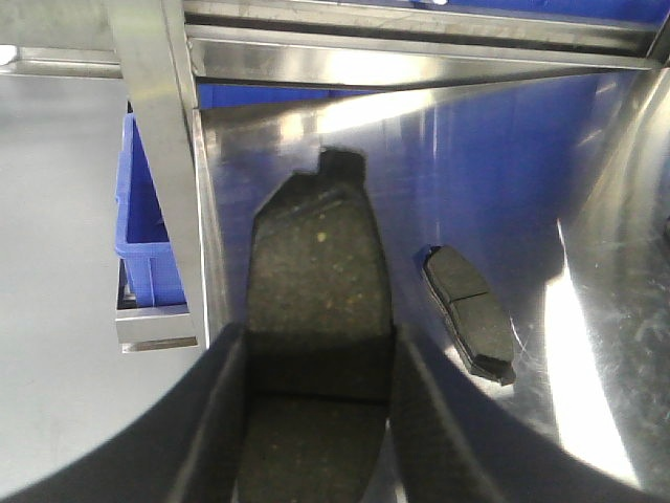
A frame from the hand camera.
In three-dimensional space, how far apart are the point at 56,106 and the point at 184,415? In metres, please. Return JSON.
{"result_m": 2.108}
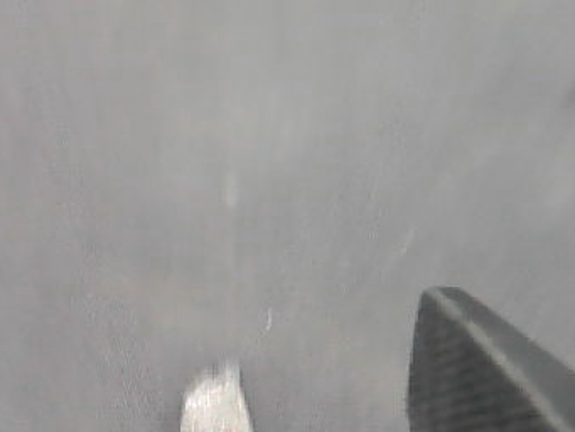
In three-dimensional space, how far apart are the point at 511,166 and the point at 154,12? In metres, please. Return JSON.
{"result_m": 0.207}
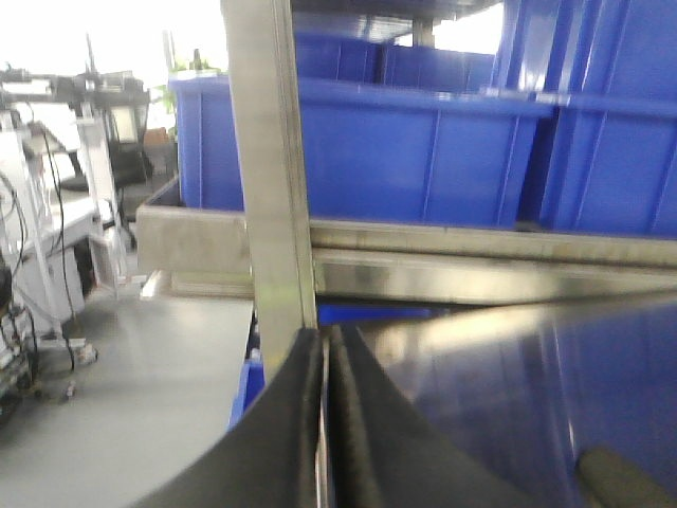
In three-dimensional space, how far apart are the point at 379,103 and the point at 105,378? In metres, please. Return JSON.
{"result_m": 1.816}
